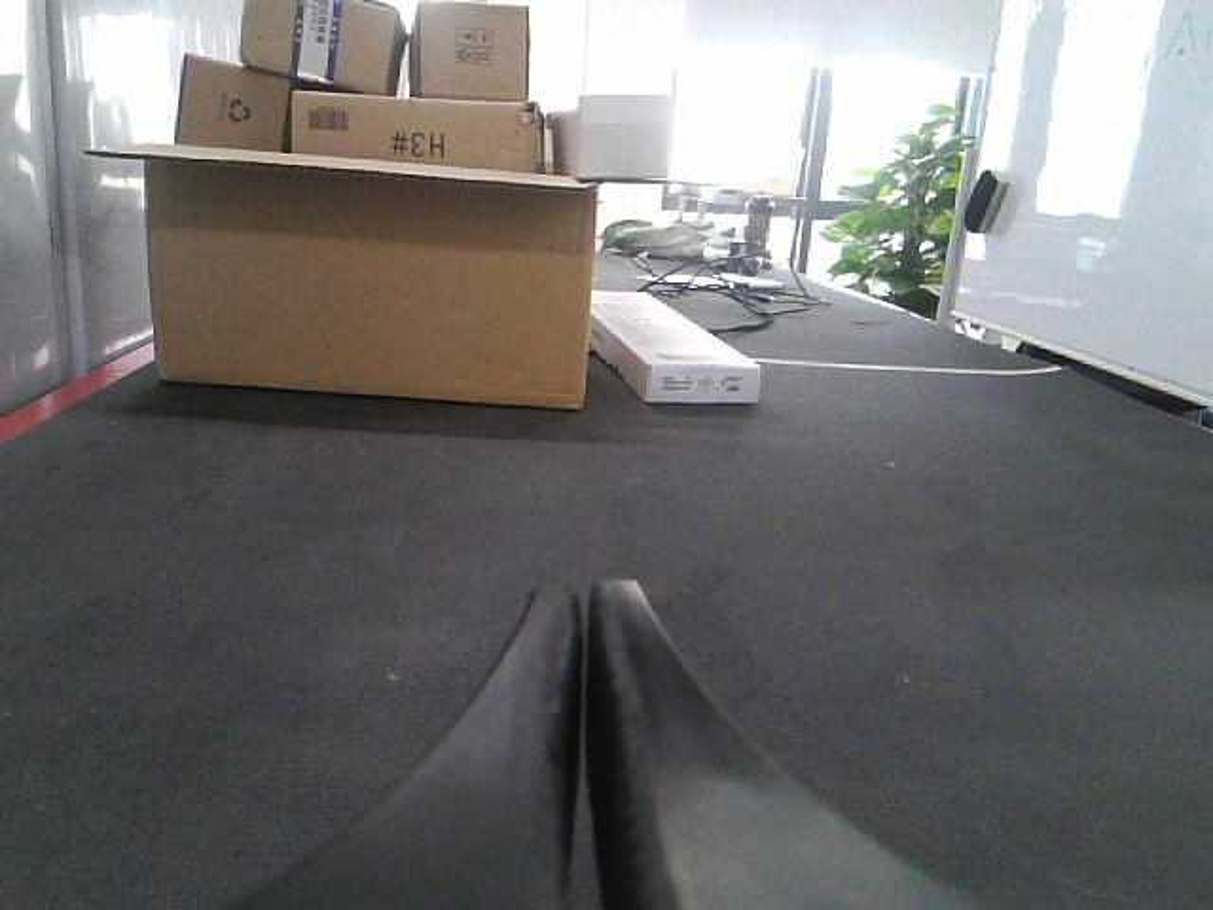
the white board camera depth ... 1.39 metres
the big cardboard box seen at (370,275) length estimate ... 0.44 metres
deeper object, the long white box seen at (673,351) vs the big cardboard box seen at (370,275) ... the long white box
